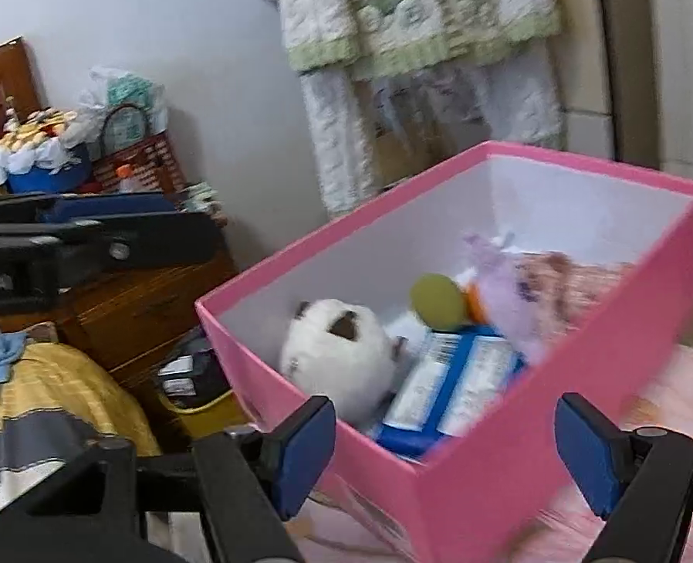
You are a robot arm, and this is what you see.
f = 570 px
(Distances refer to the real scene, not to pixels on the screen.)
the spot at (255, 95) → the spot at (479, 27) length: 73 centimeters
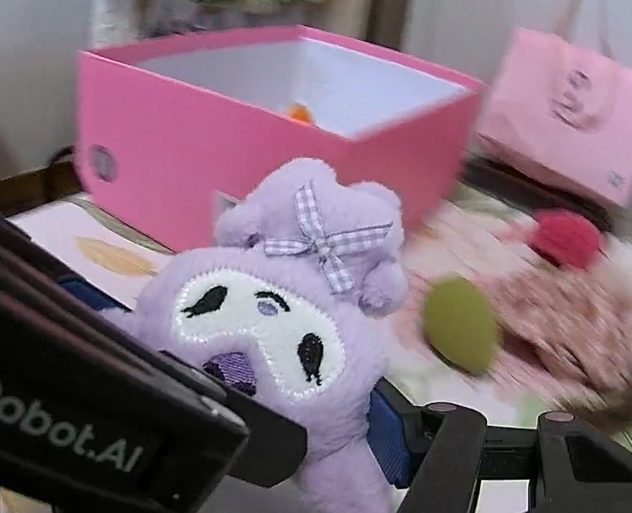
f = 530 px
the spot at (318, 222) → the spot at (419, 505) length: 9 centimeters
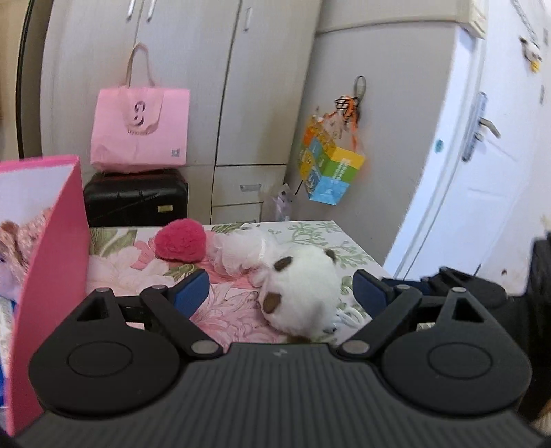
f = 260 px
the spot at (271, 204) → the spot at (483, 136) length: 92 centimeters
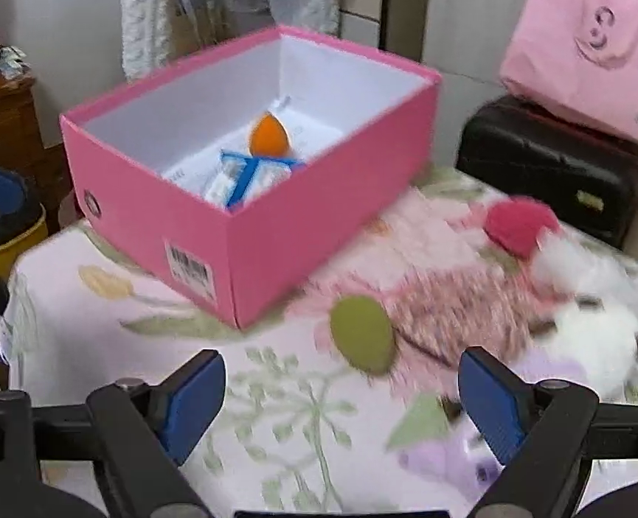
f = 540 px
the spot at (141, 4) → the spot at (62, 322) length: 91 centimeters
